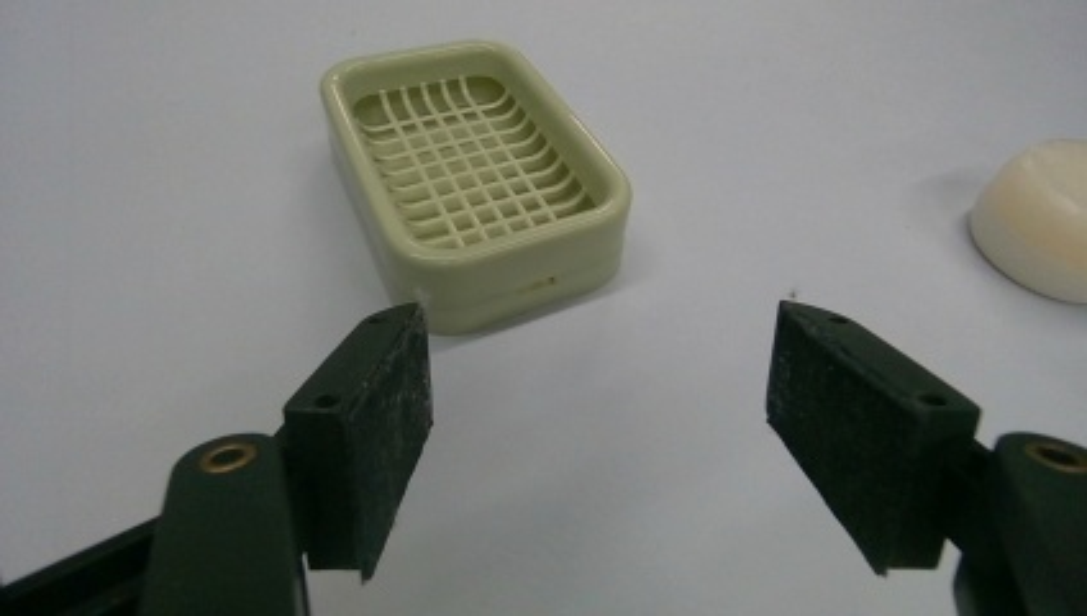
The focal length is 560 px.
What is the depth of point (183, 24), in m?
0.291
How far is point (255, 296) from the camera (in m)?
0.189
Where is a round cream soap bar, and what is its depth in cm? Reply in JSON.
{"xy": [1029, 216], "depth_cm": 20.8}
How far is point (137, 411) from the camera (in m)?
0.161
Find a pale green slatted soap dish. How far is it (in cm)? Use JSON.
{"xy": [488, 186], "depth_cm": 20.6}
